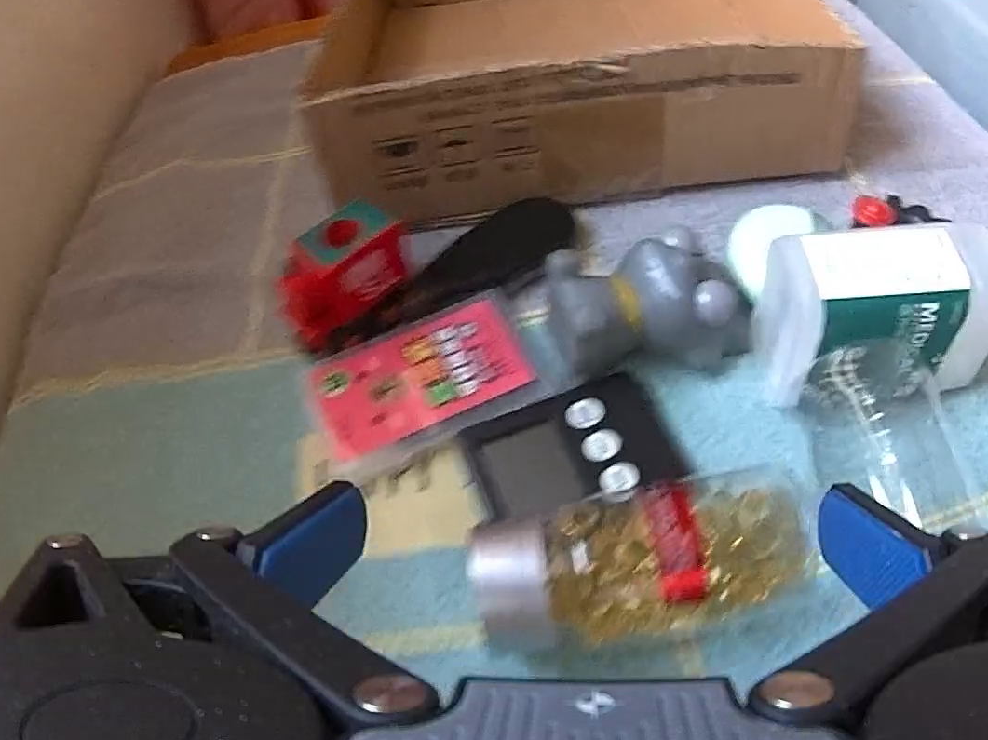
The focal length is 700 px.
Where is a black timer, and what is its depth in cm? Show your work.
Location: (570, 450)
Edges: (476, 489), (664, 420)
Span in pixels = √((664 - 476)² + (489 - 420)²) = 200 px
Physical span ≈ 6.9 cm
Depth = focal length · physical span / span in pixels = 700 · 6.9 / 200 = 24.1 cm
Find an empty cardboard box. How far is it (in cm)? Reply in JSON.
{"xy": [584, 110], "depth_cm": 28.4}
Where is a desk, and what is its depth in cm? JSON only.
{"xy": [137, 277], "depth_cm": 29.5}
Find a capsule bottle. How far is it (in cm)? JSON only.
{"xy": [640, 561], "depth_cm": 17.3}
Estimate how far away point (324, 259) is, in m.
0.241
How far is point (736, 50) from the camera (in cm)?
27.3
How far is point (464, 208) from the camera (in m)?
0.312
